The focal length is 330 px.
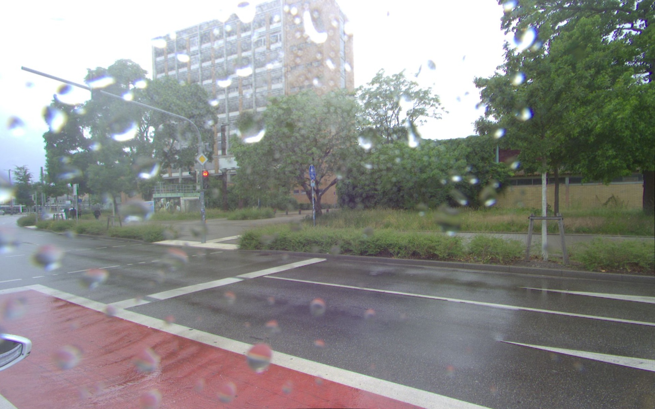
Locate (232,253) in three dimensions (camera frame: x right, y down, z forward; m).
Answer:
(-3.30, 1.44, 11.62)

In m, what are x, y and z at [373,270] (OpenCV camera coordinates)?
(1.11, 1.41, 8.23)

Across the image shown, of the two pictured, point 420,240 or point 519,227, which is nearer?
point 420,240

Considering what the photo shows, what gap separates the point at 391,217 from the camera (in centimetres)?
1761

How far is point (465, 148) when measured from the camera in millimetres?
21444

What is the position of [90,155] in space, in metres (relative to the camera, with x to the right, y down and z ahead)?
(-29.59, -6.59, 41.81)

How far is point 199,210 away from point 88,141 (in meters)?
21.1

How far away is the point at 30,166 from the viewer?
40.4 metres

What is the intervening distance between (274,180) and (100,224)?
38.2 feet

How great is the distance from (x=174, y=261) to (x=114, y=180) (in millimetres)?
12890

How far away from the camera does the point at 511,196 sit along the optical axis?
25262 mm

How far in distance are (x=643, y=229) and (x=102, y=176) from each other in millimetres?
25618

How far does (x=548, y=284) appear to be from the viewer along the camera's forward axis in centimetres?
817

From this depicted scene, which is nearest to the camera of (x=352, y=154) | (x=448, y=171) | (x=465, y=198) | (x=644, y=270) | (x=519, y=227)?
(x=644, y=270)

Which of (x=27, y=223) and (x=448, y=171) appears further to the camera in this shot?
(x=27, y=223)

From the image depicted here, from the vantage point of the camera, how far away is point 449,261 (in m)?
8.76

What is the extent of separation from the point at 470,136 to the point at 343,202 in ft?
39.3

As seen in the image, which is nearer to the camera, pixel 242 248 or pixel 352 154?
pixel 242 248

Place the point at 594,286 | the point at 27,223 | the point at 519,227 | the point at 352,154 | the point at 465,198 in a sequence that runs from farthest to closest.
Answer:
the point at 27,223, the point at 465,198, the point at 352,154, the point at 519,227, the point at 594,286

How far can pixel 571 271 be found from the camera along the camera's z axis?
7.25 meters

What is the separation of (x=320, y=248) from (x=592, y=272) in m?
6.90

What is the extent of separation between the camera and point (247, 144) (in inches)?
728

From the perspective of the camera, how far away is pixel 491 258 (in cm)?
842
